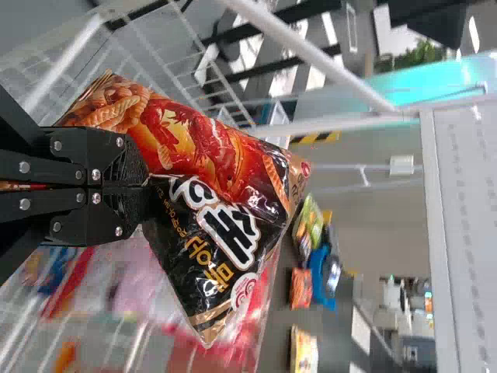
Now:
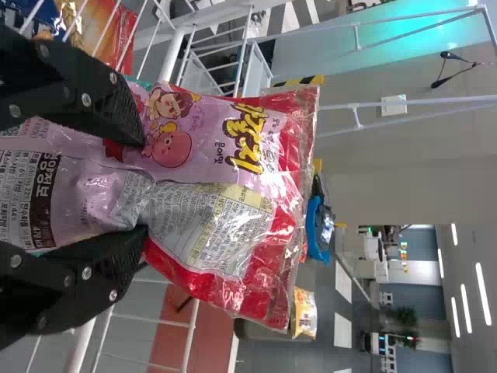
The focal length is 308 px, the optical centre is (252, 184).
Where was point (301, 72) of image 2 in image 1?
[320, 128]
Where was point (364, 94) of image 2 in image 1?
[374, 153]
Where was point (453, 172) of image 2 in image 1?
hidden
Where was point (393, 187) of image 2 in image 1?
[399, 242]
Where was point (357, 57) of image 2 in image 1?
hidden
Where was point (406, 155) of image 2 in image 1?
[409, 213]
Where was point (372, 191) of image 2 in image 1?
[379, 244]
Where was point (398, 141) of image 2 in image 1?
[403, 200]
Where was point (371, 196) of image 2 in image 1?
[379, 248]
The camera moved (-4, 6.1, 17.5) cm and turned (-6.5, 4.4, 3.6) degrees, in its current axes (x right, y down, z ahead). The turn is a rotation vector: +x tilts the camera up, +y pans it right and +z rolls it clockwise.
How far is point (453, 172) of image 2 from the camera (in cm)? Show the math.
Match in image 1: hidden, so can't triangulate
Estimated depth ≈ 137.7 cm
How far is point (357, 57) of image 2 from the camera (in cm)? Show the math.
Match in image 1: hidden, so can't triangulate
Estimated depth ≈ 178.9 cm
